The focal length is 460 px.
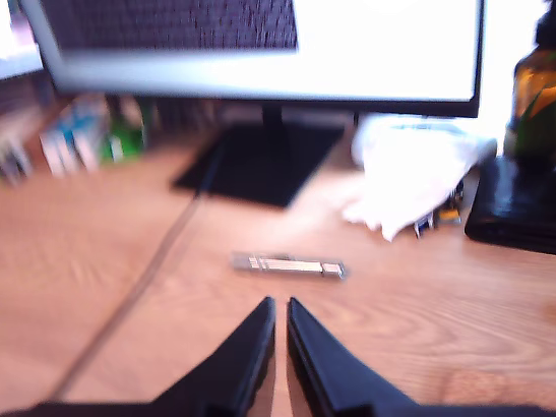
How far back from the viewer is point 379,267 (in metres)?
0.43

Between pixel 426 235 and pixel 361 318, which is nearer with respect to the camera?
pixel 361 318

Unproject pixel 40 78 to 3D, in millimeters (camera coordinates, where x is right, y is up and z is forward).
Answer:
(-402, 220, 783)

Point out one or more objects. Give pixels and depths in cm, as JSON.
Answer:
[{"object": "pointer", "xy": [288, 264], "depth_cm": 44.5}]

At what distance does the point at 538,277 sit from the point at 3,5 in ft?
2.41

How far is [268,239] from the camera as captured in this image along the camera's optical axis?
0.49 m

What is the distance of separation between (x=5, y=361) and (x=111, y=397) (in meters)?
0.13

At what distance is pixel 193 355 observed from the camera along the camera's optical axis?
392 millimetres

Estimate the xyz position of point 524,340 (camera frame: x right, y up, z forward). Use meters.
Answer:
(0.182, -0.097, 0.344)

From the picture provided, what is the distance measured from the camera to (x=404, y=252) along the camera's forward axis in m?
0.43

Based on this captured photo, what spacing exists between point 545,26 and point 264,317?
1.400 feet

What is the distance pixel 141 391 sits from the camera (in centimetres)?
37.5

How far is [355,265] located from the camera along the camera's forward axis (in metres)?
0.43

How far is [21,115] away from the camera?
78.0cm

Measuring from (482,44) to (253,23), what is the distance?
199 mm

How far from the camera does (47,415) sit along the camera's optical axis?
0.06 m

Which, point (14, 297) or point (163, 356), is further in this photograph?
point (14, 297)

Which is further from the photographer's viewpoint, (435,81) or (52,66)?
(52,66)
